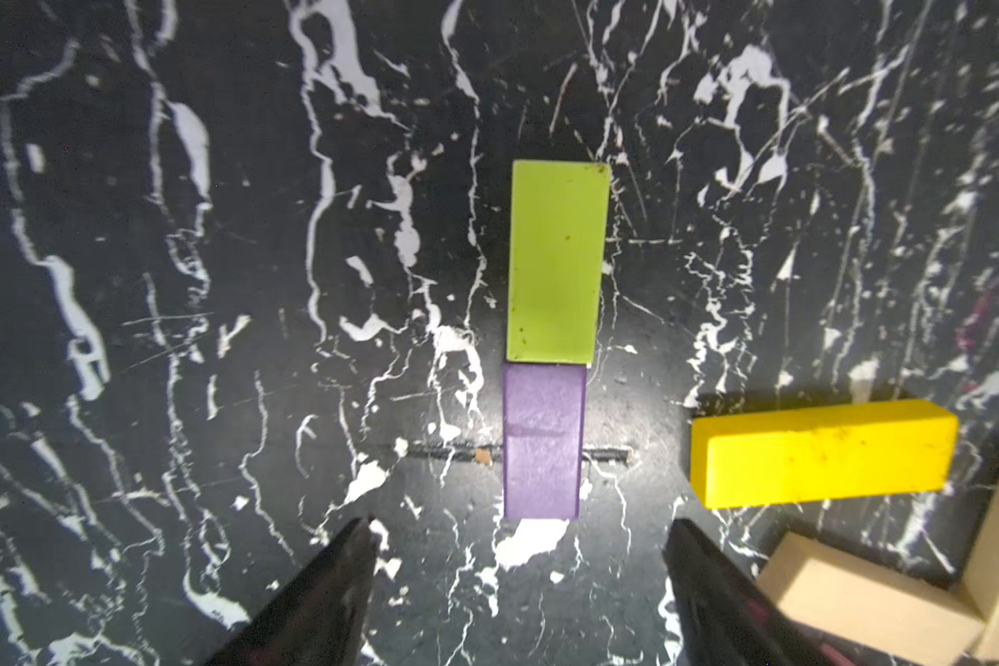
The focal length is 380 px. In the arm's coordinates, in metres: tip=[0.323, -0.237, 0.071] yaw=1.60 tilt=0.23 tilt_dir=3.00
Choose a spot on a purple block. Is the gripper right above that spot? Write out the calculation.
Purple block: at (544, 439)
Going straight down, the gripper lands at: (522, 447)
Offset right in the image ≈ 0.008 m
Offset up in the image ≈ 0.003 m
Image right, in the arm's axes = (cos(yaw), sin(yaw)) = (cos(1.60), sin(1.60)) = (-0.029, 1.000)
Image up, in the arm's axes = (-sin(yaw), cos(yaw)) = (-1.000, -0.029)
Move = offset right × image right + offset up × image up = 0.008 × (-0.029, 1.000) + 0.003 × (-1.000, -0.029) = (-0.003, 0.008) m
New position = tip + move = (0.323, -0.237) + (-0.003, 0.008) = (0.320, -0.229) m
Length of the move = √((-0.003)² + 0.008²) = 0.009 m
Lined up (within 0.02 m)? 0.009 < 0.02, so yes
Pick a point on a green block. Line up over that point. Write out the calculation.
Green block: at (556, 261)
Going straight down, the gripper lands at: (522, 447)
Offset right in the image ≈ 0.012 m
Offset up in the image ≈ 0.063 m
Image right, in the arm's axes = (cos(yaw), sin(yaw)) = (cos(1.60), sin(1.60)) = (-0.029, 1.000)
Image up, in the arm's axes = (-sin(yaw), cos(yaw)) = (-1.000, -0.029)
Move = offset right × image right + offset up × image up = 0.012 × (-0.029, 1.000) + 0.063 × (-1.000, -0.029) = (-0.063, 0.010) m
New position = tip + move = (0.323, -0.237) + (-0.063, 0.010) = (0.260, -0.227) m
Length of the move = √((-0.063)² + 0.010²) = 0.064 m
Lined up before the move (within 0.02 m)? 0.064 ≥ 0.02, so no
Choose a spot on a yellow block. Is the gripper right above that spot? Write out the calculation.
Yellow block: at (821, 454)
Going straight down, the gripper lands at: (522, 447)
Offset right in the image ≈ 0.111 m
Offset up in the image ≈ -0.004 m
Image right, in the arm's axes = (cos(yaw), sin(yaw)) = (cos(1.60), sin(1.60)) = (-0.029, 1.000)
Image up, in the arm's axes = (-sin(yaw), cos(yaw)) = (-1.000, -0.029)
Move = offset right × image right + offset up × image up = 0.111 × (-0.029, 1.000) + (-0.004) × (-1.000, -0.029) = (0.001, 0.111) m
New position = tip + move = (0.323, -0.237) + (0.001, 0.111) = (0.324, -0.126) m
Length of the move = √(0.001² + 0.111²) = 0.111 m
Lined up (within 0.02 m)? 0.111 ≥ 0.02, so no
